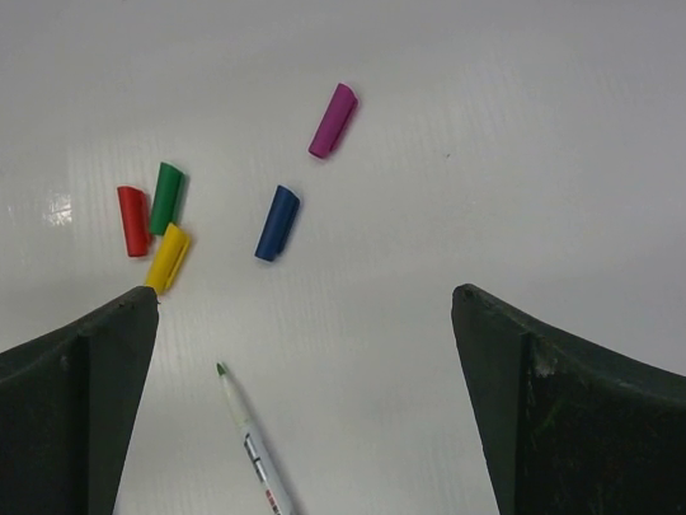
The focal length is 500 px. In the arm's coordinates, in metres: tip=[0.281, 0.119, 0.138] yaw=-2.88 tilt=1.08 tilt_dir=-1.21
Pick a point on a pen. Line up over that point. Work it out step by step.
Pen: pixel (280, 502)
Where the gripper would land: (348, 312)
Gap right in the image ≈ -0.036 m
Gap up in the image ≈ -0.097 m
Image right, in the arm's axes = (cos(yaw), sin(yaw)) = (cos(-2.88), sin(-2.88)) = (-0.966, -0.259)
Image up, in the arm's axes = (-sin(yaw), cos(yaw)) = (0.259, -0.966)
Move = gap right · image right + gap up · image up = -0.036 · (-0.966, -0.259) + (-0.097) · (0.259, -0.966) = (0.010, 0.103) m
Target = tip + move = (0.281, 0.119) + (0.010, 0.103) = (0.291, 0.222) m
Distance to move = √(0.010² + 0.103²) = 0.103 m
Lined up before moving (within 0.02 m)? 0.103 ≥ 0.02, so no
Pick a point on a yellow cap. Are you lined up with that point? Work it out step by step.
Yellow cap: pixel (175, 243)
Where the gripper would land: (348, 312)
Gap right in the image ≈ -0.096 m
Gap up in the image ≈ 0.039 m
Image right, in the arm's axes = (cos(yaw), sin(yaw)) = (cos(-2.88), sin(-2.88)) = (-0.966, -0.259)
Image up, in the arm's axes = (-sin(yaw), cos(yaw)) = (0.259, -0.966)
Move = gap right · image right + gap up · image up = -0.096 · (-0.966, -0.259) + 0.039 · (0.259, -0.966) = (0.103, -0.013) m
Target = tip + move = (0.281, 0.119) + (0.103, -0.013) = (0.384, 0.106) m
Distance to move = √(0.103² + (-0.013)²) = 0.104 m
Lined up (within 0.02 m)? 0.104 ≥ 0.02, so no
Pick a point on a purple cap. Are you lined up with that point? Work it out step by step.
Purple cap: pixel (342, 106)
Where the gripper would land: (348, 312)
Gap right in the image ≈ -0.001 m
Gap up in the image ≈ 0.113 m
Image right, in the arm's axes = (cos(yaw), sin(yaw)) = (cos(-2.88), sin(-2.88)) = (-0.966, -0.259)
Image up, in the arm's axes = (-sin(yaw), cos(yaw)) = (0.259, -0.966)
Move = gap right · image right + gap up · image up = -0.001 · (-0.966, -0.259) + 0.113 · (0.259, -0.966) = (0.030, -0.109) m
Target = tip + move = (0.281, 0.119) + (0.030, -0.109) = (0.311, 0.010) m
Distance to move = √(0.030² + (-0.109)²) = 0.113 m
Lined up (within 0.02 m)? 0.113 ≥ 0.02, so no
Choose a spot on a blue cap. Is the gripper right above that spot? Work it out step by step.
Blue cap: pixel (286, 204)
Where the gripper would land: (348, 312)
Gap right in the image ≈ -0.032 m
Gap up in the image ≈ 0.059 m
Image right, in the arm's axes = (cos(yaw), sin(yaw)) = (cos(-2.88), sin(-2.88)) = (-0.966, -0.259)
Image up, in the arm's axes = (-sin(yaw), cos(yaw)) = (0.259, -0.966)
Move = gap right · image right + gap up · image up = -0.032 · (-0.966, -0.259) + 0.059 · (0.259, -0.966) = (0.046, -0.049) m
Target = tip + move = (0.281, 0.119) + (0.046, -0.049) = (0.327, 0.070) m
Distance to move = √(0.046² + (-0.049)²) = 0.067 m
Lined up (within 0.02 m)? 0.067 ≥ 0.02, so no
